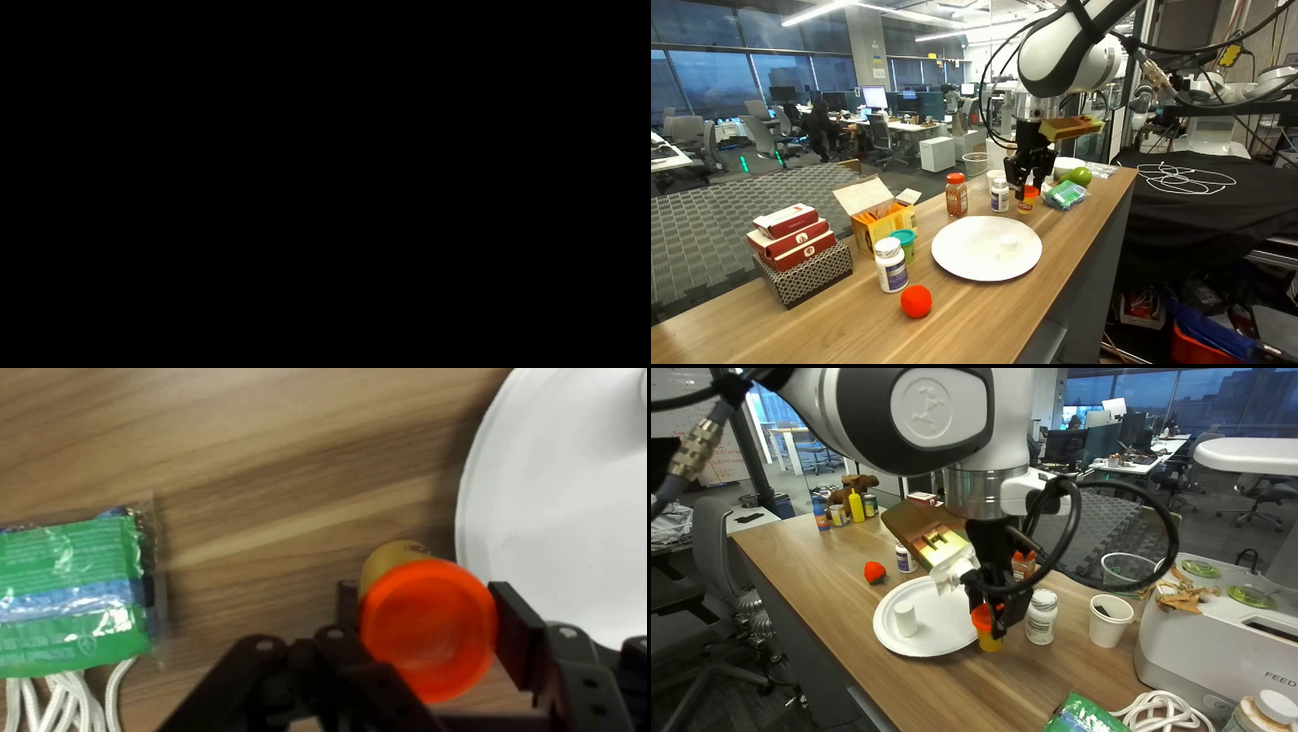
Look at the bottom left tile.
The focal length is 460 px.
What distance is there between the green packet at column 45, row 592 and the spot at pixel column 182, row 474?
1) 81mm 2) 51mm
1
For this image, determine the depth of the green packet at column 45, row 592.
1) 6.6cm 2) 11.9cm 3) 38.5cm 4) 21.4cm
4
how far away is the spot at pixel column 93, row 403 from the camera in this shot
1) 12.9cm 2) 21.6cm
2
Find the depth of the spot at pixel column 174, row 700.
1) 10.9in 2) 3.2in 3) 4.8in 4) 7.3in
1
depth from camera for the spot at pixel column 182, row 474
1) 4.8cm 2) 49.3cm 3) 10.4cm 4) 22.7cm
4
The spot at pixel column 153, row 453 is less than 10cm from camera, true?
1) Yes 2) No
2
